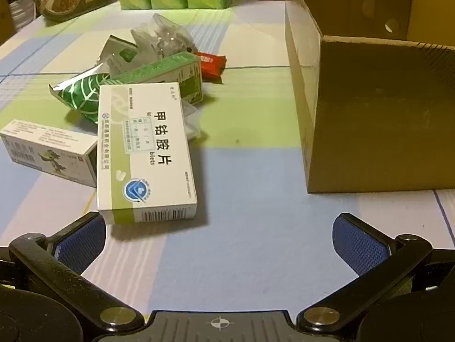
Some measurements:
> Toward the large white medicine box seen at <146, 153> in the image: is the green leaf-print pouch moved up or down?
Down
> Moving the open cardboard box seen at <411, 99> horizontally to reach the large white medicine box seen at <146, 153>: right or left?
Left
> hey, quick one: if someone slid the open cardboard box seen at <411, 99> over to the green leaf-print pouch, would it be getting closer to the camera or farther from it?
Farther
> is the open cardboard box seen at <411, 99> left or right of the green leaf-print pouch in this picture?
Right
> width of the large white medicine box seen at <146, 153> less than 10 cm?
Yes
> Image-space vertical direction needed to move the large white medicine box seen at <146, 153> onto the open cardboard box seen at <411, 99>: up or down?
Up
